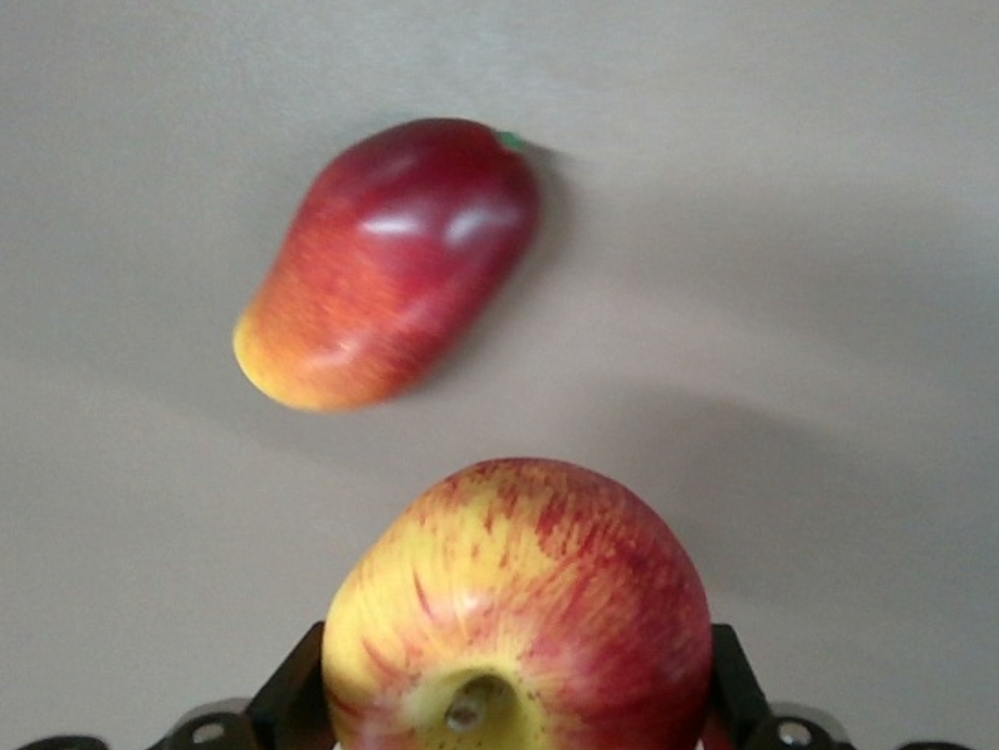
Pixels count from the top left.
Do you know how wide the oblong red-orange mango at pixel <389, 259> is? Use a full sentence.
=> In reality, the oblong red-orange mango at pixel <389, 259> is 0.062 m wide.
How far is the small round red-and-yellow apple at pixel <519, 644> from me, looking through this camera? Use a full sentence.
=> From where the picture was taken, the small round red-and-yellow apple at pixel <519, 644> is about 0.116 m away.
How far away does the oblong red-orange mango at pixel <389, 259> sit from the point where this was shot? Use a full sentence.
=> The camera sees the oblong red-orange mango at pixel <389, 259> at a depth of 0.206 m.
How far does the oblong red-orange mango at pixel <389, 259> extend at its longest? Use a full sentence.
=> The span of the oblong red-orange mango at pixel <389, 259> along its longest direction is 0.113 m.
